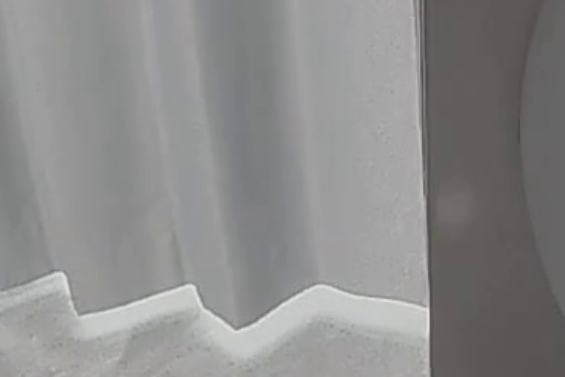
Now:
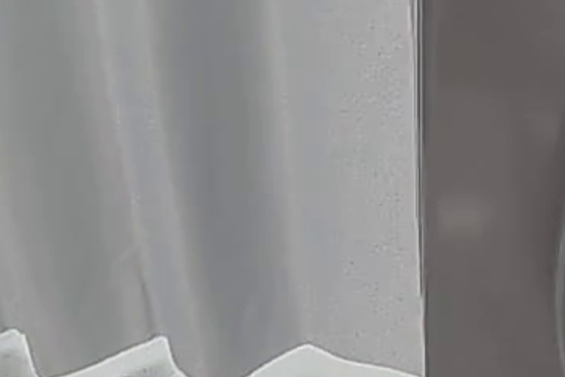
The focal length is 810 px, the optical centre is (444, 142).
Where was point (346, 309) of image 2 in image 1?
[356, 250]
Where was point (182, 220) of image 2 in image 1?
[216, 163]
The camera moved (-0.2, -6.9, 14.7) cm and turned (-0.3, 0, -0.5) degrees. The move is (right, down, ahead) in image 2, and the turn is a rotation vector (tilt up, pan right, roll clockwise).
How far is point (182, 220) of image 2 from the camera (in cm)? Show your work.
Same point in image 1: (216, 163)
Lens distortion: too large to triangulate
Depth by eye ~ 89.3 cm
